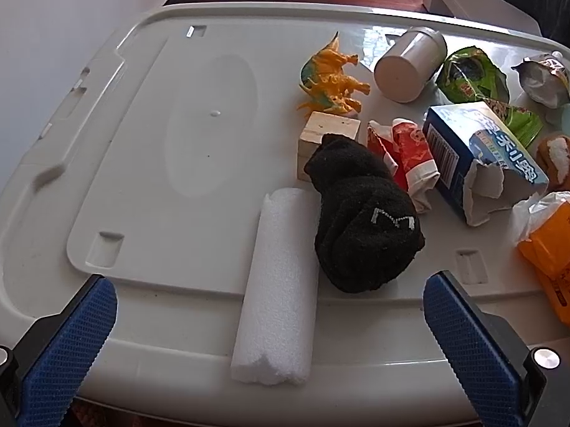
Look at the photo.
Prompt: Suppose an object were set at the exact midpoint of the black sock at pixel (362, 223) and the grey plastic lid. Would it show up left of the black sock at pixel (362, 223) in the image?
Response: yes

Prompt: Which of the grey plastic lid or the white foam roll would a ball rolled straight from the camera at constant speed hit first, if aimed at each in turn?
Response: the white foam roll

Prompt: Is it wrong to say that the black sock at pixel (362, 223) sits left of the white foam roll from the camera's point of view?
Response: yes

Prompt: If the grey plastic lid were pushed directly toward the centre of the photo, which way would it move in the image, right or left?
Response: right

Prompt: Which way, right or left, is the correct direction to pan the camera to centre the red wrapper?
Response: right

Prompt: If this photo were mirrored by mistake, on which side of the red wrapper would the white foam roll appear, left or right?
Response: right

